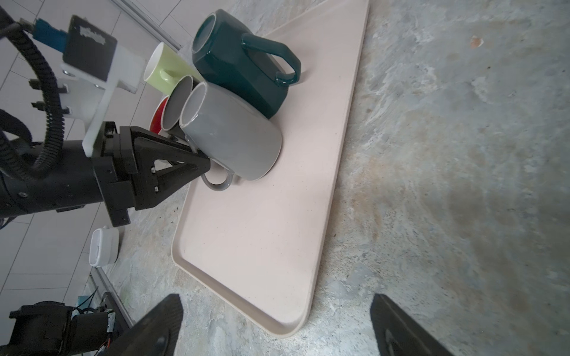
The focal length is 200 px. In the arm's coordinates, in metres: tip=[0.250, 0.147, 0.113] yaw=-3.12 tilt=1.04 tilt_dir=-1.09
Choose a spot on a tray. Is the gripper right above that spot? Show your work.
Tray: pixel (250, 234)
Going straight down, the gripper lands at: (351, 295)
Gap right in the image ≈ -0.120 m
Gap up in the image ≈ 0.063 m
Image right, in the arm's axes = (cos(yaw), sin(yaw)) = (cos(-3.12), sin(-3.12)) = (-1.000, -0.022)
Image up, in the arm's axes = (-sin(yaw), cos(yaw)) = (0.022, -1.000)
Move = gap right · image right + gap up · image up = -0.120 · (-1.000, -0.022) + 0.063 · (0.022, -1.000) = (0.121, -0.060) m
Goal = tip + move = (0.250, 0.147) + (0.121, -0.060) = (0.371, 0.087) m
Length of the move = √(0.121² + (-0.060)²) = 0.135 m
Lined up (within 0.02 m)? 0.135 ≥ 0.02, so no
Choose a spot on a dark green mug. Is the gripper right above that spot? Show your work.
Dark green mug: pixel (232, 61)
Going straight down, the gripper lands at: (351, 295)
Gap right in the image ≈ -0.071 m
Gap up in the image ≈ 0.228 m
Image right, in the arm's axes = (cos(yaw), sin(yaw)) = (cos(-3.12), sin(-3.12)) = (-1.000, -0.022)
Image up, in the arm's axes = (-sin(yaw), cos(yaw)) = (0.022, -1.000)
Move = gap right · image right + gap up · image up = -0.071 · (-1.000, -0.022) + 0.228 · (0.022, -1.000) = (0.076, -0.226) m
Goal = tip + move = (0.250, 0.147) + (0.076, -0.226) = (0.326, -0.079) m
Length of the move = √(0.076² + (-0.226)²) = 0.238 m
Lined up (within 0.02 m)? 0.238 ≥ 0.02, so no
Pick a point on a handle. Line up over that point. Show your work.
Handle: pixel (258, 43)
Going straight down, the gripper lands at: (351, 295)
Gap right in the image ≈ -0.039 m
Gap up in the image ≈ 0.238 m
Image right, in the arm's axes = (cos(yaw), sin(yaw)) = (cos(-3.12), sin(-3.12)) = (-1.000, -0.022)
Image up, in the arm's axes = (-sin(yaw), cos(yaw)) = (0.022, -1.000)
Move = gap right · image right + gap up · image up = -0.039 · (-1.000, -0.022) + 0.238 · (0.022, -1.000) = (0.044, -0.237) m
Goal = tip + move = (0.250, 0.147) + (0.044, -0.237) = (0.294, -0.090) m
Length of the move = √(0.044² + (-0.237)²) = 0.241 m
Already lined up (within 0.02 m)? 0.241 ≥ 0.02, so no
